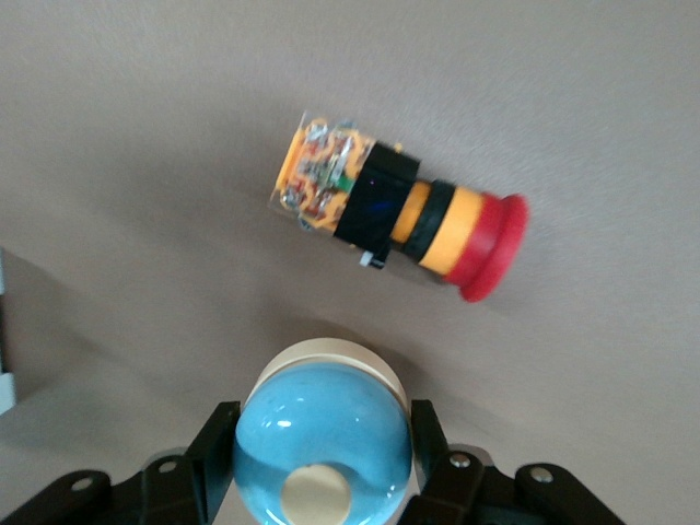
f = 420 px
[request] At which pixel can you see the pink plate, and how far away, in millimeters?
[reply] No pink plate visible.
